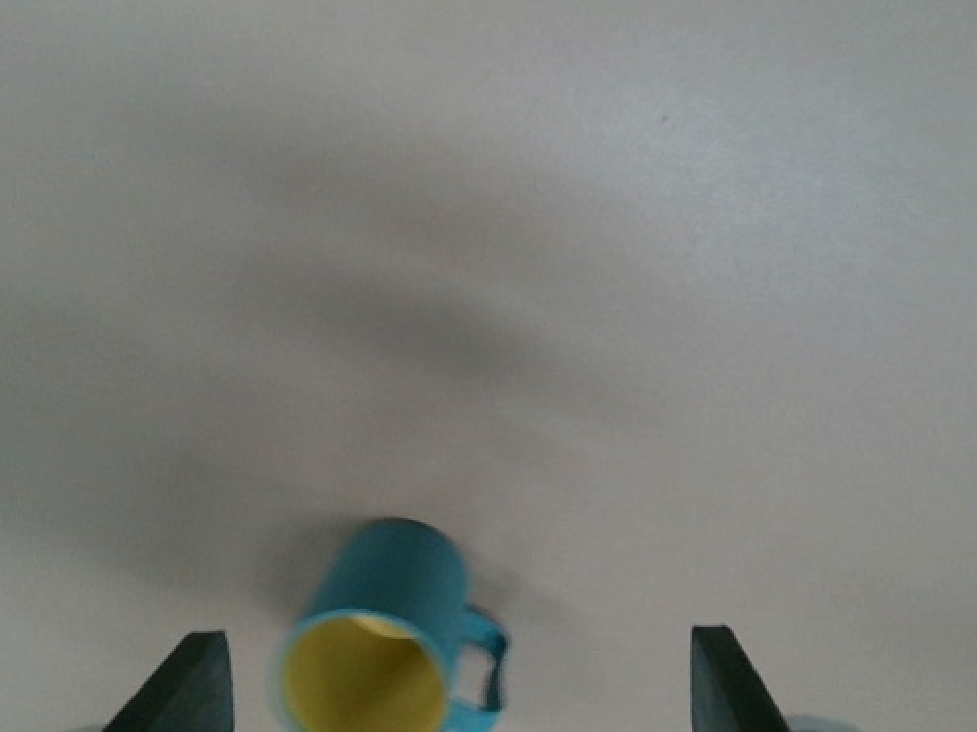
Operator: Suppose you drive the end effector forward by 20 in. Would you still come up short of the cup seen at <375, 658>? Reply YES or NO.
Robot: NO.
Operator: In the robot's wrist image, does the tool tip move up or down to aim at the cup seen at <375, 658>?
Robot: down
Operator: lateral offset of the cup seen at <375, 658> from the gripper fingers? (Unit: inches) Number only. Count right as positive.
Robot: -2.4
